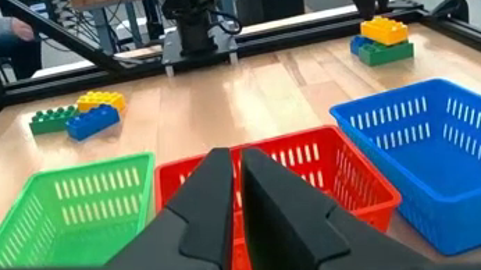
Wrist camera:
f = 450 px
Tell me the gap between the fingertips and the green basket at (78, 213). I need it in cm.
Around 32.3cm
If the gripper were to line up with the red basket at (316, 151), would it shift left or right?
Right
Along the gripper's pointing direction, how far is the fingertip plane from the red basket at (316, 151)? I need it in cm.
Around 23.6cm
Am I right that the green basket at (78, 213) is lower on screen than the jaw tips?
Yes
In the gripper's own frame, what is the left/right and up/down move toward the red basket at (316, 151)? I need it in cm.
Right by 8.7cm; down by 12.4cm
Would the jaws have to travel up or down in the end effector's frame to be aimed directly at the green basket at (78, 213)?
Down
